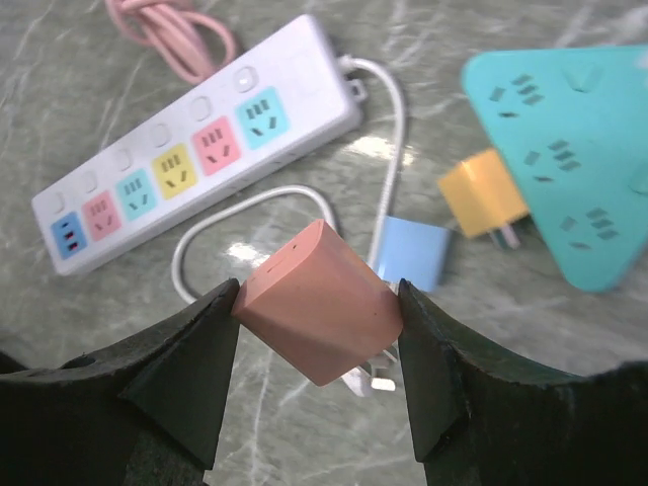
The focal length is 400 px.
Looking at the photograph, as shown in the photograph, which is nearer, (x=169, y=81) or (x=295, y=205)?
(x=295, y=205)

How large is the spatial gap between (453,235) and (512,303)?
5.9 cm

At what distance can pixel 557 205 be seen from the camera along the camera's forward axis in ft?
0.72

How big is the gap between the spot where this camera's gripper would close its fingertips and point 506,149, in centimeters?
15.0

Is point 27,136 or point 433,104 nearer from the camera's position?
point 433,104

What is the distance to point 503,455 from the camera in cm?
6.1

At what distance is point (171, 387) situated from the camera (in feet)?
0.28

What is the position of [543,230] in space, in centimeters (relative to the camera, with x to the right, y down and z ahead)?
(12.0, -0.6, 22.5)

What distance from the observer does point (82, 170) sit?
1.102 feet

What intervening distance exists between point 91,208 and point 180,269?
9.0 cm

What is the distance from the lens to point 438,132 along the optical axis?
26.9 cm

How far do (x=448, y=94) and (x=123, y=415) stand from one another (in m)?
0.26

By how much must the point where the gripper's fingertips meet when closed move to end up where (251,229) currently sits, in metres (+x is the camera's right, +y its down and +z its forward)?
(-0.059, -0.028, 0.171)

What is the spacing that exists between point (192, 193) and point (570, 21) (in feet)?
0.90

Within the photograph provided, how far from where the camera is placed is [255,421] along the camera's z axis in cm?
33.0

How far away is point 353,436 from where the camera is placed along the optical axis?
303 mm

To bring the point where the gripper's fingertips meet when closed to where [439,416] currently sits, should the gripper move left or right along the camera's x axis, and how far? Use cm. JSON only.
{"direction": "right", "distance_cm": 3.0}

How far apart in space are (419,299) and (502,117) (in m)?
0.15

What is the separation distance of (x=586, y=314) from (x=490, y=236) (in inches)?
2.96

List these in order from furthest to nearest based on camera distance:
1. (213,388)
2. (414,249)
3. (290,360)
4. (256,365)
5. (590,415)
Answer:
1. (256,365)
2. (414,249)
3. (290,360)
4. (213,388)
5. (590,415)

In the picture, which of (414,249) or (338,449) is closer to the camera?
(414,249)

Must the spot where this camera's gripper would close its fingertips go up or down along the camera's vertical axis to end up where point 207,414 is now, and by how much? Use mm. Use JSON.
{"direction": "down", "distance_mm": 30}

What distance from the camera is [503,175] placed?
22.2 centimetres

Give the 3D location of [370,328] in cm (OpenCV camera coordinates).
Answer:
(1.2, 2.8, 12.8)

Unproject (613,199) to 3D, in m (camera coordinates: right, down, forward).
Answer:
(0.148, -0.021, 0.207)

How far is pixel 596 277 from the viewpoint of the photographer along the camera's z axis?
21.6 centimetres

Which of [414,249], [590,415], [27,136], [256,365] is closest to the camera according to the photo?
[590,415]
